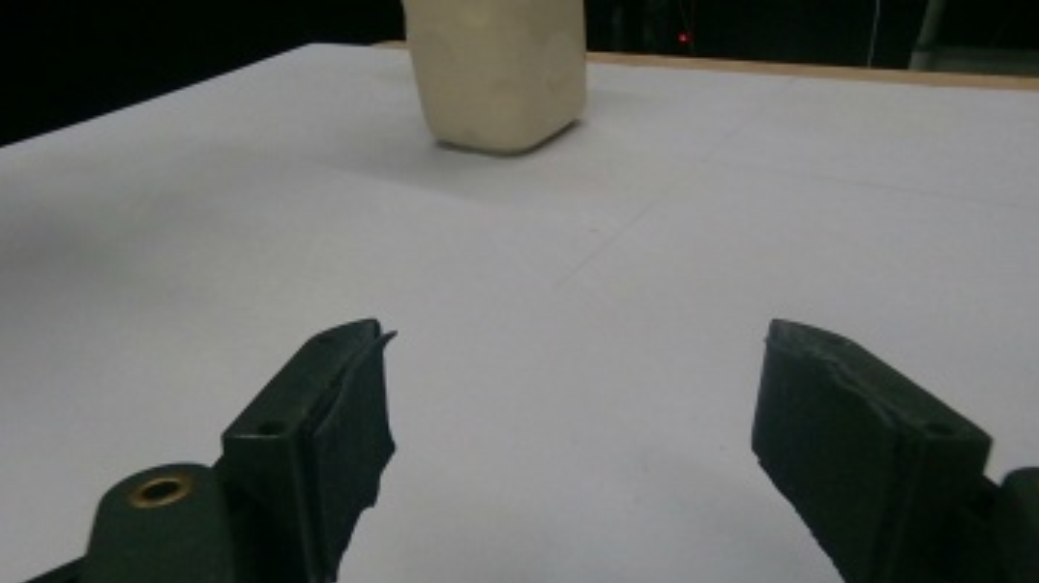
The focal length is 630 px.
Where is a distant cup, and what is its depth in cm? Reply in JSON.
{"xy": [497, 71], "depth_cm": 31.8}
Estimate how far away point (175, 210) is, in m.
0.35
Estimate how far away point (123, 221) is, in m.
0.34
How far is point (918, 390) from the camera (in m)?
0.08
